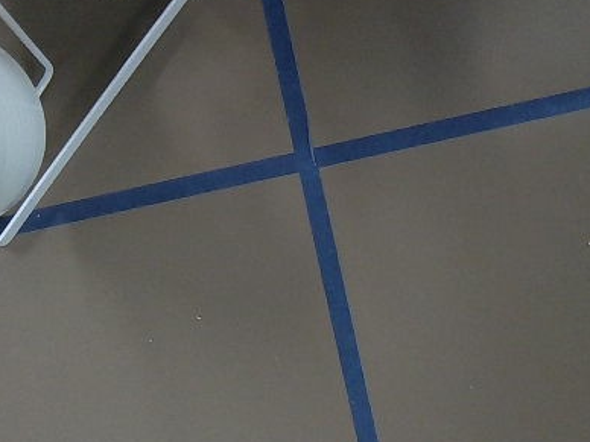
> Could you check if point (116, 102) is closer to the camera than 0.4 meters?
Yep.
> distance from camera to point (307, 210)?
0.340 meters.
> Identify the one closer to the camera: point (19, 107) or point (169, 392).
Point (19, 107).
> I need to know: is point (298, 234) over 0.8 meters from the camera?
Nope.
> Please compute the straight-line distance between point (19, 107) and point (169, 392).
0.167 meters.
> How far is point (307, 210) away from point (116, 102)?
0.105 meters.
> What is the distance between the camera and point (317, 435)?
0.340 meters.
